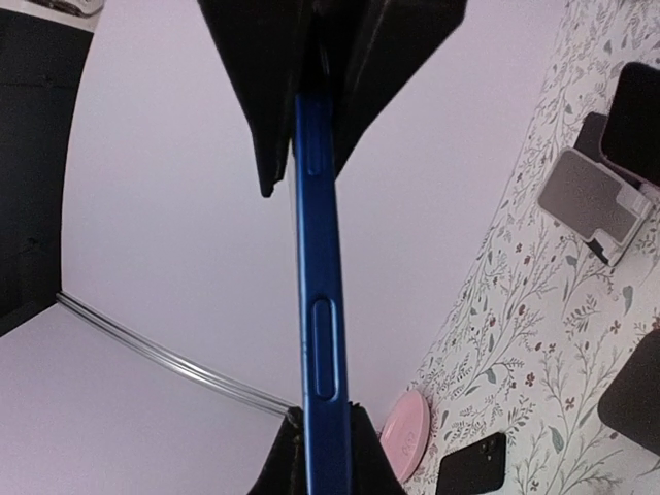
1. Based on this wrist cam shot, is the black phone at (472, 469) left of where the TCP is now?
no
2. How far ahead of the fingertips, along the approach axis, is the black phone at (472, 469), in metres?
About 0.128 m along the axis.
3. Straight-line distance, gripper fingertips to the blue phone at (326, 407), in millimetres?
The gap is 44 mm.
